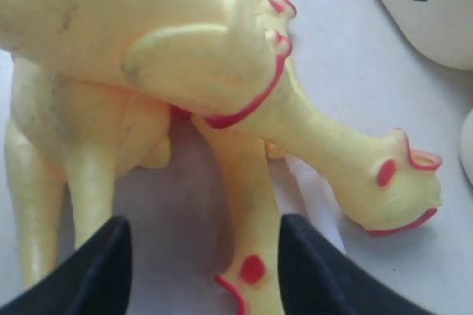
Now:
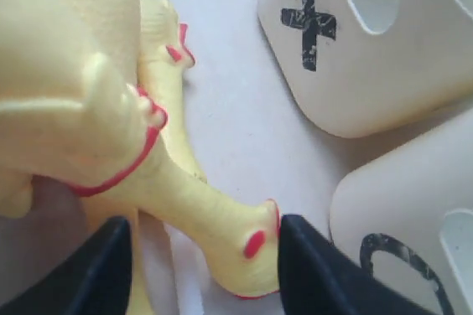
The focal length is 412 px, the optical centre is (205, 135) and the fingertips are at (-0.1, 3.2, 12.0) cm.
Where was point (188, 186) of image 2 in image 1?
[314, 116]
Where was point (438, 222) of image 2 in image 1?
out of view
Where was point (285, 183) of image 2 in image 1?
[406, 121]
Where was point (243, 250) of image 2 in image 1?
[375, 179]
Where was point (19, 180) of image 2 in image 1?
[162, 128]
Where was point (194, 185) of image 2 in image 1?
[320, 116]
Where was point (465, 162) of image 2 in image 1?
out of view
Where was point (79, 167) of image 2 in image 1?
[224, 91]
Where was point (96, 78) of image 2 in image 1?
[235, 2]
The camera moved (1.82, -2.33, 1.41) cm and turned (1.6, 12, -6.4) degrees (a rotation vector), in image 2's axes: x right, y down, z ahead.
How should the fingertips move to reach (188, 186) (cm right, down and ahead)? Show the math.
Match in image 1: (314, 116)
Lens distortion: small
Without the rotation = (314, 116) rotated by (-1.6, -12, 6.4) degrees = (226, 135)
Disparity in y = 135 - 186 = -51 px
Pixels from centre = 135 - 135 = 0 px
Depth = (focal length · move down - pixels from centre · move ahead) / disparity = (412 · (-2.33) - 0 · 1.41) / (-51) = (-959.96 - 0) / (-51) = -959.96 / (-51) = 18.8 cm
Right of the camera = (x - centre x) · depth / focal length = (188 - 205) · 18.8 / 412 = -0.8 cm
Down from the camera = (y - centre y) · depth / focal length = (186 - 135) · 18.8 / 412 = 2.3 cm
Offset = (right, down, depth) - fingertips = (-0.8, 2.3, 18.8) - (-0.1, 3.2, 12.0) = (-0.7, -0.9, 6.8) cm
Between the fingers? no
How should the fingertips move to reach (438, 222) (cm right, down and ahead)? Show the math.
Match in image 1: out of view, so can't triangulate
Depth ≈ 21.0 cm
Right of the camera ≈ 11.7 cm
Down from the camera ≈ 4.4 cm
Offset = (right, down, depth) - fingertips = (11.7, 4.4, 21.0) - (-0.1, 3.2, 12.0) = (11.8, 1.2, 9.0) cm
Between the fingers? no
